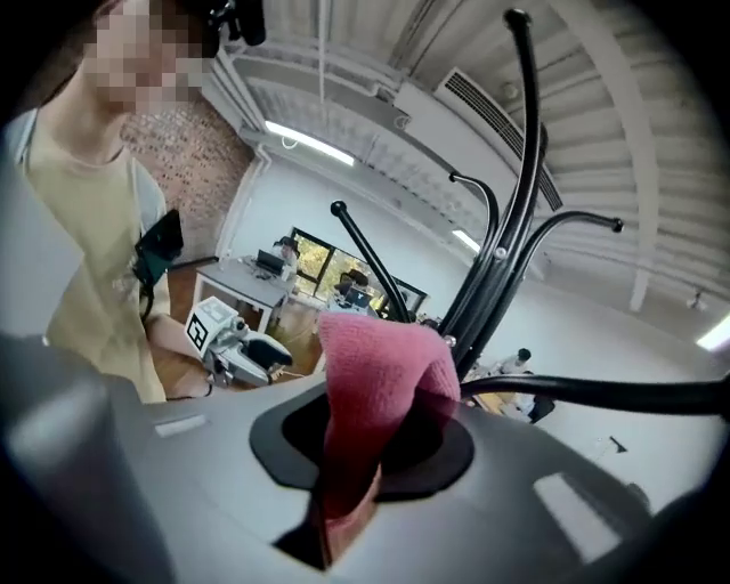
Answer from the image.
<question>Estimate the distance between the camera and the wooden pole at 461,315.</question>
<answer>I don't see the wooden pole anywhere in the frame.</answer>
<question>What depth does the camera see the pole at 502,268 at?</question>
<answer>The depth is 0.13 meters.</answer>
